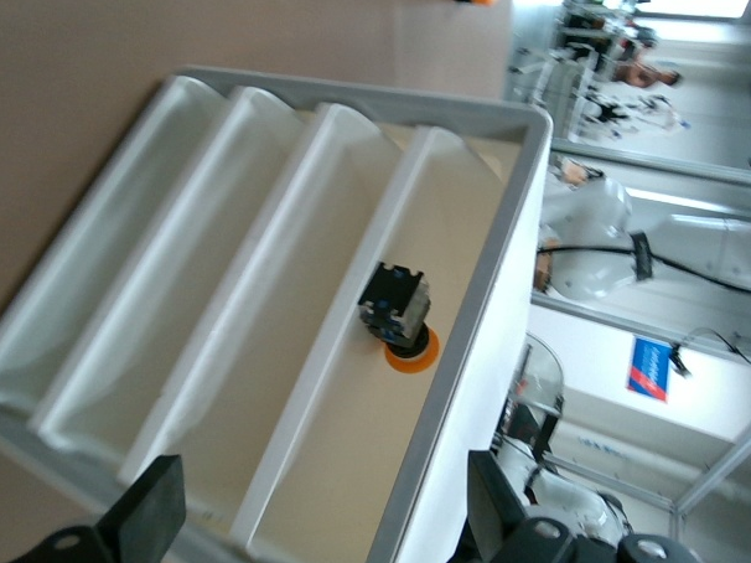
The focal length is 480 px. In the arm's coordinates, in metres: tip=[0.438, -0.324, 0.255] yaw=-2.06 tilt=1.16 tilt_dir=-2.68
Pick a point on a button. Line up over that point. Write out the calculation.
Button: at (397, 315)
Where the gripper would land: left of the picture
Gap right in the picture ≈ 0.106 m
Gap up in the picture ≈ -0.025 m
Picture right, in the arm's axes = (cos(yaw), sin(yaw)) = (cos(-2.06), sin(-2.06)) = (-0.470, -0.883)
Picture up, in the arm's axes = (-sin(yaw), cos(yaw)) = (0.883, -0.470)
Move = gap right × picture right + gap up × picture up = 0.106 × (-0.470, -0.883) + (-0.025) × (0.883, -0.470) = (-0.072, -0.082) m
Target = tip + move = (0.438, -0.324) + (-0.072, -0.082) = (0.366, -0.406) m
Distance to move = √((-0.072)² + (-0.082)²) = 0.109 m
Lined up to begin with (within 0.02 m)? 0.109 ≥ 0.02, so no
